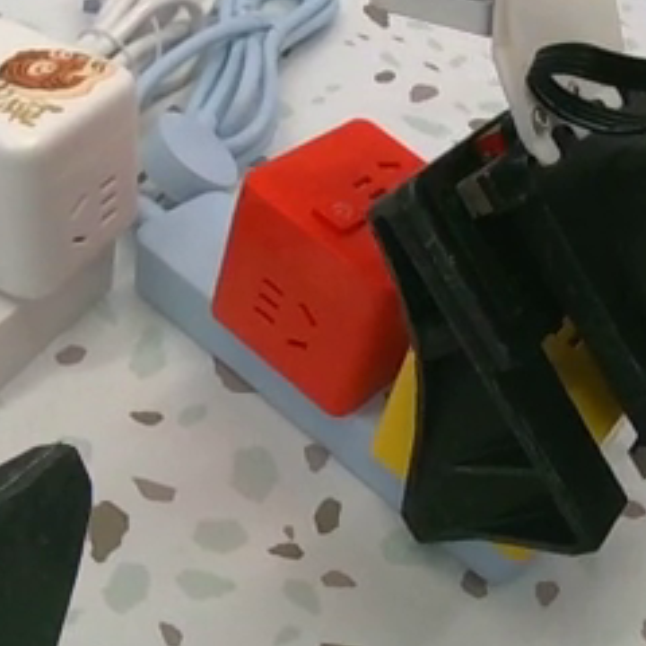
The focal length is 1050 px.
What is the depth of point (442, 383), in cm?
27.2
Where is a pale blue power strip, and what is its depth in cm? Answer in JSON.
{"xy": [178, 243], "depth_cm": 36.2}
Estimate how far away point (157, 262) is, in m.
0.360
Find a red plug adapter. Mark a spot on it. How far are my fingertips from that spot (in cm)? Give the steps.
Where the fingertips would meet: at (387, 467), depth: about 14.8 cm
Red plug adapter: at (305, 292), depth: about 30.7 cm
Forward = object depth - fingertip depth = 30.7 - 14.8 = 15.9 cm
Right of the fingertips: about -3.3 cm
Down from the fingertips: about -2.5 cm
Straight-line distance = sqrt(forward^2 + right^2 + down^2) = sqrt(15.9^2 + (-3.3)^2 + (-2.5)^2) = 16.4 cm
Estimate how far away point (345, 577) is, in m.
0.322
